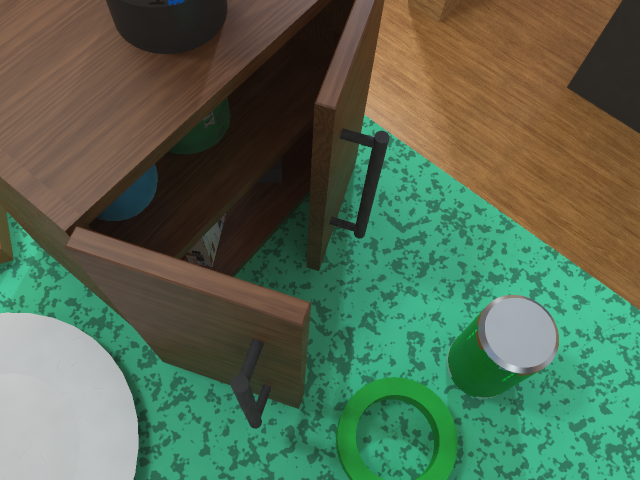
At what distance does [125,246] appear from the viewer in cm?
33.9

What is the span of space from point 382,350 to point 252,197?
212 millimetres

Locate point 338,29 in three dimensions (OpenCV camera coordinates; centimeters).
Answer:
(1.6, -17.9, 52.1)

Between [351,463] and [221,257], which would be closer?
[351,463]

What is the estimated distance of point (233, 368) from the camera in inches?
19.71

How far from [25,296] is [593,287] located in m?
0.586

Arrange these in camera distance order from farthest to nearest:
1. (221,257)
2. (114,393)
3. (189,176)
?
(221,257) → (114,393) → (189,176)

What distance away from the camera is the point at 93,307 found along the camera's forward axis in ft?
2.017

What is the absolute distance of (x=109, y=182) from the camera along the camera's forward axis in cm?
35.5

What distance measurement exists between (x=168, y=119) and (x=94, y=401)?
31.7 cm

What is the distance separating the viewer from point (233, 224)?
25.39 inches

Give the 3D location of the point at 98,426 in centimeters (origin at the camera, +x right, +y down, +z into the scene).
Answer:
(-20.2, 17.0, 55.9)

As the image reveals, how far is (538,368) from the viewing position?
48.5 centimetres

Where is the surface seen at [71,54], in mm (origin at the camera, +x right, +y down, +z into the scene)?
(-159, -119, 391)

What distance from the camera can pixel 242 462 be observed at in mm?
560

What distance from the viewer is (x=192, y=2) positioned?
0.365 meters

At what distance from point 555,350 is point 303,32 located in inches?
13.81

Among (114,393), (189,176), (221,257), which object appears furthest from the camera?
(221,257)

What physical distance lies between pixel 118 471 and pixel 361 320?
264 mm

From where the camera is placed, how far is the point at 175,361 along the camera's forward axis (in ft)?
1.853

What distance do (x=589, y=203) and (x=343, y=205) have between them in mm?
1055

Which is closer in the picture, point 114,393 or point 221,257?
point 114,393
